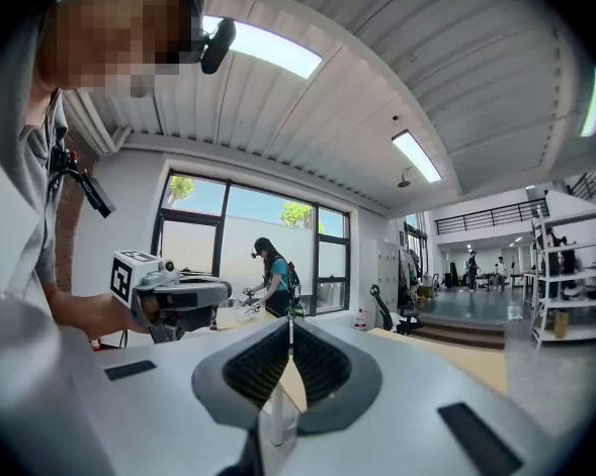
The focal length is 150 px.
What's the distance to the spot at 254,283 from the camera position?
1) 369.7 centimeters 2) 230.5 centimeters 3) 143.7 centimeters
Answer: 2
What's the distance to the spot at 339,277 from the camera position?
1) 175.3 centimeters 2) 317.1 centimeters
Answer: 2
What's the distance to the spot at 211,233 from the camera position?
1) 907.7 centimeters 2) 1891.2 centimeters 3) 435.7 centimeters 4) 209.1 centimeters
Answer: 4
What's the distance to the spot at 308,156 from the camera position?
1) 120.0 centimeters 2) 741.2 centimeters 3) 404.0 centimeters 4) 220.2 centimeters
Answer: 4
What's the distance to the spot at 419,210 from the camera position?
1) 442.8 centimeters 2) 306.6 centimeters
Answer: 2
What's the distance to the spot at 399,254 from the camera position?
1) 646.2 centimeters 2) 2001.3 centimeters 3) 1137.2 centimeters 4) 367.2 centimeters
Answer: 4
